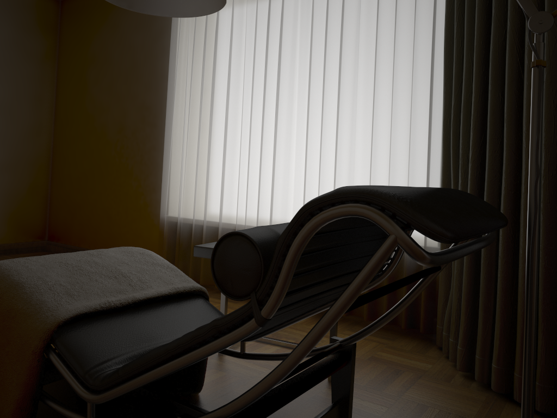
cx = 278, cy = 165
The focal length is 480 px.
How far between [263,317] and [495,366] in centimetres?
143

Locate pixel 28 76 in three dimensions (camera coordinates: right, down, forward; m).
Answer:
(-2.35, -0.84, 4.51)

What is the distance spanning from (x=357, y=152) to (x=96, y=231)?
2618mm

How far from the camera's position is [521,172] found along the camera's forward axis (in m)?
1.87

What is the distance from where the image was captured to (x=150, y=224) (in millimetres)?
3851

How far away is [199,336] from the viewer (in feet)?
3.09

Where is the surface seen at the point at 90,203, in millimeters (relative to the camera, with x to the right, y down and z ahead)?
(-1689, 337, 4317)

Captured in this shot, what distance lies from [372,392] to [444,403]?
26 cm

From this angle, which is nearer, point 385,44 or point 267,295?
point 267,295

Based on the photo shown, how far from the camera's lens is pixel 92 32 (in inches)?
174

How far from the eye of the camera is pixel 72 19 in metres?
4.62

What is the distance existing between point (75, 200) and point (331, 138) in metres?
2.74

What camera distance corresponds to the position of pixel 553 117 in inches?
67.3

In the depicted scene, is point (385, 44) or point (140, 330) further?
point (385, 44)

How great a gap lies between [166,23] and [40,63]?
1572mm

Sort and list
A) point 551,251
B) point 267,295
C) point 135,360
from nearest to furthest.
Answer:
point 267,295 → point 135,360 → point 551,251

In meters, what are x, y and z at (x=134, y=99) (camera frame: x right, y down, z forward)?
(-1.22, -0.56, 4.04)

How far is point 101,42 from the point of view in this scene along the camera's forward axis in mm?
4334

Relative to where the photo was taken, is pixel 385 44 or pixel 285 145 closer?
pixel 385 44

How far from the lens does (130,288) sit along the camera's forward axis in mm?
1512

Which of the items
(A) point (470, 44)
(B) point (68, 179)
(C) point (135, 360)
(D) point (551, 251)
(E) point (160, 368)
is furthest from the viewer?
(B) point (68, 179)

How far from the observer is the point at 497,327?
1864 millimetres

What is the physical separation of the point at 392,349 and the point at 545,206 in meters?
1.05
